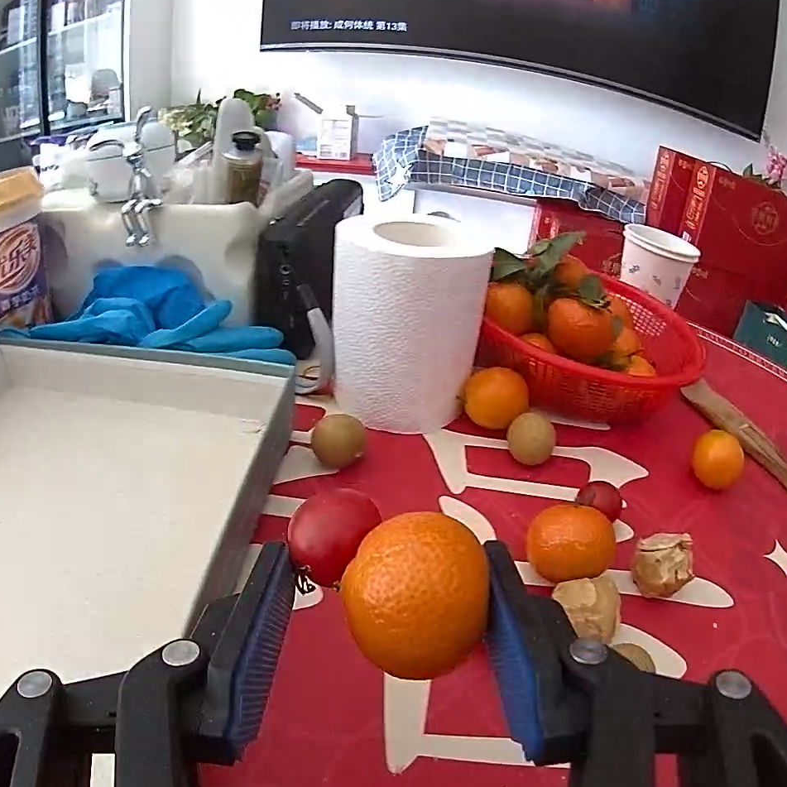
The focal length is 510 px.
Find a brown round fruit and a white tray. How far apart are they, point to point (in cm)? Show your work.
Brown round fruit: pixel (337, 439), depth ~ 23.4 cm
White tray: pixel (56, 518), depth ~ 20.7 cm
Difference across the image ~ 14.2 cm
Depth difference = 23.4 - 20.7 = 2.7 cm
Distance = sqrt(difference across the image**2 + depth difference**2) = sqrt(14.2**2 + 2.7**2) = 14.5 cm
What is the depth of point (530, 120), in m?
1.51
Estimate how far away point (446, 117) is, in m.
1.56
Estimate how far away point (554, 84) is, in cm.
140.6
